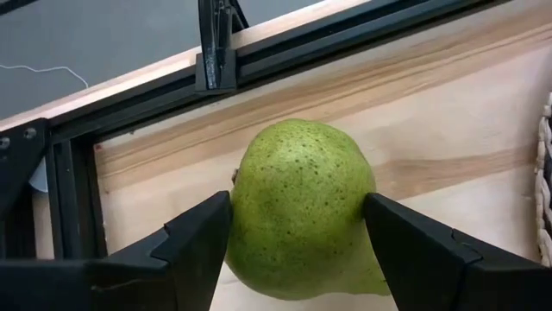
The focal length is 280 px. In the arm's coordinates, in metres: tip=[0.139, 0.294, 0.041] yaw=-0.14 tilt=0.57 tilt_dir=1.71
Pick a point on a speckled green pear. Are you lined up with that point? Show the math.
Speckled green pear: at (300, 207)
Going straight down, the gripper lands at: (303, 206)
Error right in the image ≈ 0.000 m
Error up in the image ≈ -0.001 m
Image right, in the arm's axes = (cos(yaw), sin(yaw)) = (cos(-0.14), sin(-0.14)) = (0.990, -0.140)
Image up, in the arm's axes = (-sin(yaw), cos(yaw)) = (0.140, 0.990)
Move = error right × image right + error up × image up = 0.000 × (0.990, -0.140) + (-0.001) × (0.140, 0.990) = (0.000, -0.001) m
Goal = tip + move = (0.139, 0.294) + (0.000, -0.001) = (0.139, 0.293) m
Length of the move = √(0.000² + (-0.001)²) = 0.001 m
Lined up (within 0.02 m)? 0.001 < 0.02, so yes
